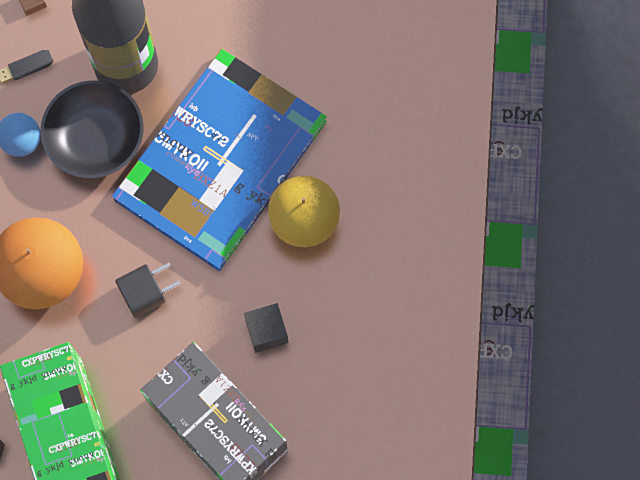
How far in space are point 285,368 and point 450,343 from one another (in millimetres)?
148

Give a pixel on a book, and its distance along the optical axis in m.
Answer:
[219,159], 1.490 m

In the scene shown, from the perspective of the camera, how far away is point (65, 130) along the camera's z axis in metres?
1.506

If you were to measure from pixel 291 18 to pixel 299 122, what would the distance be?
0.109 metres

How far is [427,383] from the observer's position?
4.761 ft

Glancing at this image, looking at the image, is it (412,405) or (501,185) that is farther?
(501,185)

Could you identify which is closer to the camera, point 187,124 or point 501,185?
point 187,124

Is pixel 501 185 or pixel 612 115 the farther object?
pixel 501 185

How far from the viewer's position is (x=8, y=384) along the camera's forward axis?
1372 mm

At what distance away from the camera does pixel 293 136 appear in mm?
1495

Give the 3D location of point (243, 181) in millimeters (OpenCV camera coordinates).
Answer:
(-69, -53, 1484)

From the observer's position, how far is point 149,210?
147.7cm

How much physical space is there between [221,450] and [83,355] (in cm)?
17.4

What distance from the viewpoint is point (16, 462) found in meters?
1.434

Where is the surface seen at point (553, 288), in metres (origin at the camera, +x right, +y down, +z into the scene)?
(0.269, 0.056, 1.901)

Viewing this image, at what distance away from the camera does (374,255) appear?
4.859ft

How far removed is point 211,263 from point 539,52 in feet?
2.764

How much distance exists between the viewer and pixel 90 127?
1.509 m

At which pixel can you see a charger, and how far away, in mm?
[143, 289], 1448 mm
